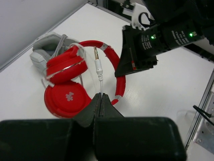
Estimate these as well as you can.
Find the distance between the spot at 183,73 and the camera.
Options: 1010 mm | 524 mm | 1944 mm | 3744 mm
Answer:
524 mm
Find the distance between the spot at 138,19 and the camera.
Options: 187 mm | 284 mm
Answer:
284 mm
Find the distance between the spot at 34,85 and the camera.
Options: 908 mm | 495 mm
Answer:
495 mm
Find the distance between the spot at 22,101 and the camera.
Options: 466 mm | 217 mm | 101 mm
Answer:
466 mm
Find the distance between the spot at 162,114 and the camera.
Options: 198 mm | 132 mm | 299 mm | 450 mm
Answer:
450 mm
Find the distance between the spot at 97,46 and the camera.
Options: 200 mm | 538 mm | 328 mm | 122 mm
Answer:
328 mm
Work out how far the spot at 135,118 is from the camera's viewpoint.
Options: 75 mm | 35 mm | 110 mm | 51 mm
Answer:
35 mm
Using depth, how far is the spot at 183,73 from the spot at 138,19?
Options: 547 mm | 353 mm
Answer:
353 mm
